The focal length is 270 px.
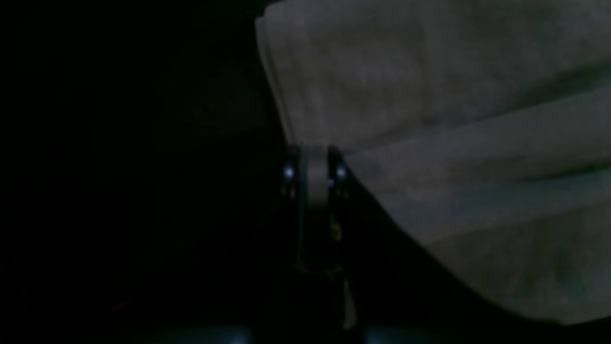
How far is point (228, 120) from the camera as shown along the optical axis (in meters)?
0.14

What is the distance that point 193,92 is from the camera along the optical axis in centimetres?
14.5

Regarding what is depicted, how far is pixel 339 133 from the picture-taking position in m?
0.13

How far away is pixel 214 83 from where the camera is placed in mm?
140

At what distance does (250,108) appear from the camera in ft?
0.45

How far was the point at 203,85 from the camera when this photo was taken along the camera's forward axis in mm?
142

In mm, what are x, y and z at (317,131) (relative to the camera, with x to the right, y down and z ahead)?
(5, -18, 126)

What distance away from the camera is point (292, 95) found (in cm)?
12.3

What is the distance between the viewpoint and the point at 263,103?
134 millimetres

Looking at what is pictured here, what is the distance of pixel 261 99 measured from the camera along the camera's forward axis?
0.13 metres

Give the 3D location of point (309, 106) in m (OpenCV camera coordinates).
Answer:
(0.002, -0.030, 0.124)

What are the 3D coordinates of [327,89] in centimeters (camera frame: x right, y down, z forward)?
(1.0, -3.7, 12.3)
